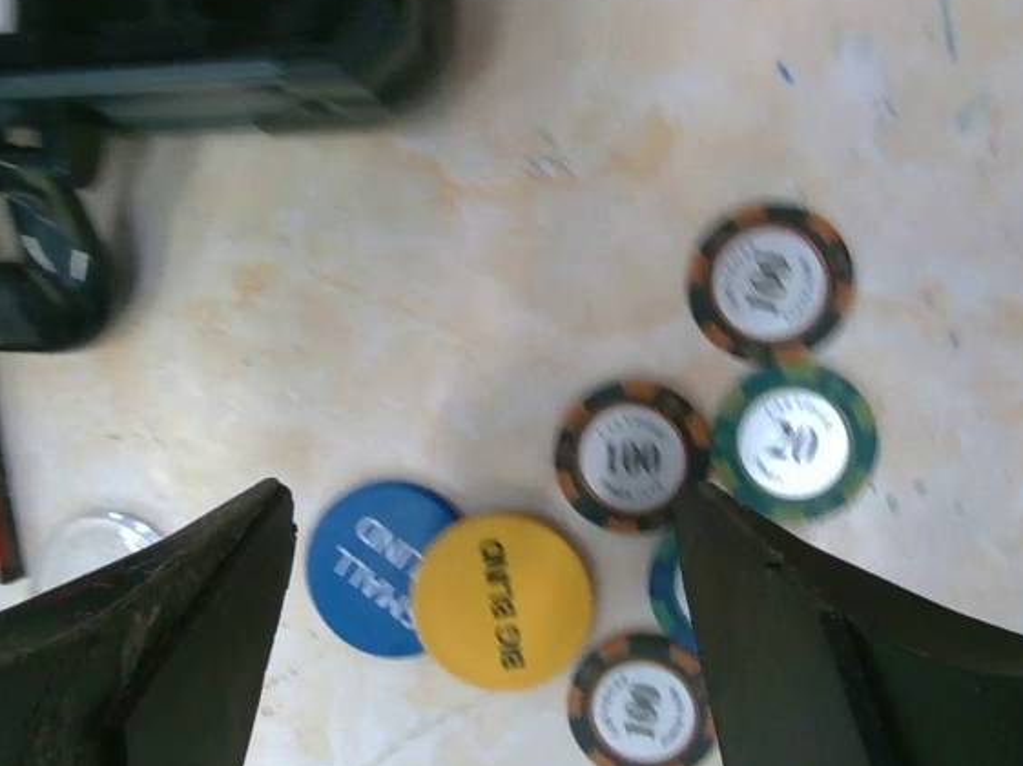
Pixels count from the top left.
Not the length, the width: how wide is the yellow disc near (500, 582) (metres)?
0.05 m
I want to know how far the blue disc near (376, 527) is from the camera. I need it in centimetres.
21 cm
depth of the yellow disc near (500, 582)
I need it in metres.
0.21 m
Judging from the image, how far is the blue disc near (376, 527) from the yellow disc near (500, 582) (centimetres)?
4 cm
